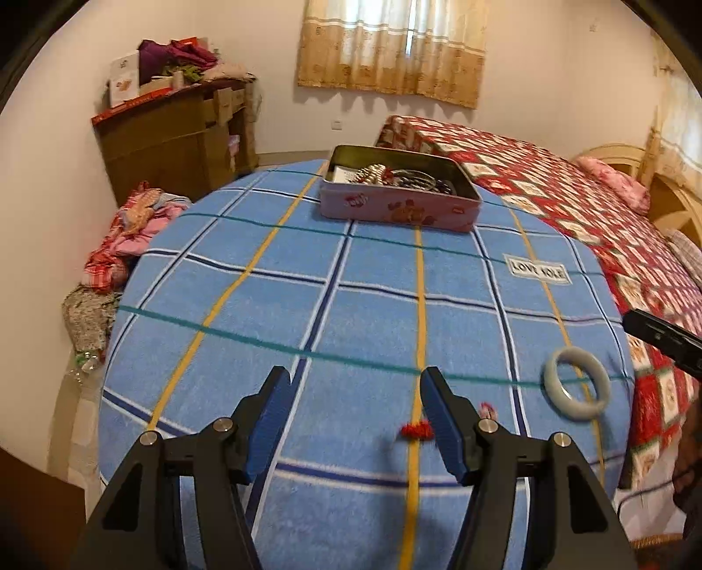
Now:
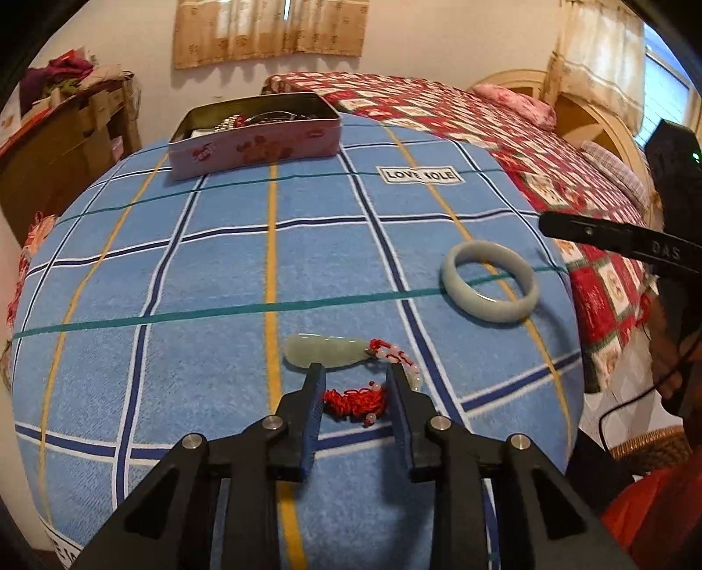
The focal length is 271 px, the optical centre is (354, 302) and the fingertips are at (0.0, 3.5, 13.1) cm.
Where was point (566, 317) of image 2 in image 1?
[621, 423]
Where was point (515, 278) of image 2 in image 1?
[594, 384]
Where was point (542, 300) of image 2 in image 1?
[609, 405]
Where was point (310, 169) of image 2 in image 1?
[450, 244]
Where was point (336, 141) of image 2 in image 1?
[472, 221]
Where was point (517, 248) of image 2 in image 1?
[601, 357]
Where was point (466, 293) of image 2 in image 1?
[558, 391]
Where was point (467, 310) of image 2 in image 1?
[556, 404]
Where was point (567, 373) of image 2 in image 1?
[610, 468]
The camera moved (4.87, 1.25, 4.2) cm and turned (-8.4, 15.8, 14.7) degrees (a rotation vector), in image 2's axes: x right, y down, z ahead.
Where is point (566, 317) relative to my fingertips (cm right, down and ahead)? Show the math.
Same point in image 1: (621, 423)
Lens distortion: too large to triangulate
Depth by eye ~ 16.3 cm
Right of the camera ~ 16.6 cm
Down from the camera ~ 1.2 cm
Offset = (right, down, depth) - fingertips = (16.6, 1.2, 16.3) - (0.0, 3.5, 13.1) = (16.6, -2.3, 3.2) cm
If I closed now, would that point be between the fingertips? no
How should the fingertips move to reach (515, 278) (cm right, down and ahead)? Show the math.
Same point in image 1: (594, 384)
Lens distortion: too large to triangulate
Depth by eye ~ 17.9 cm
Right of the camera ~ 12.3 cm
Down from the camera ~ -1.8 cm
Offset = (right, down, depth) - fingertips = (12.3, -1.8, 17.9) - (0.0, 3.5, 13.1) = (12.3, -5.3, 4.8) cm
If I closed now, would that point be between the fingertips? no
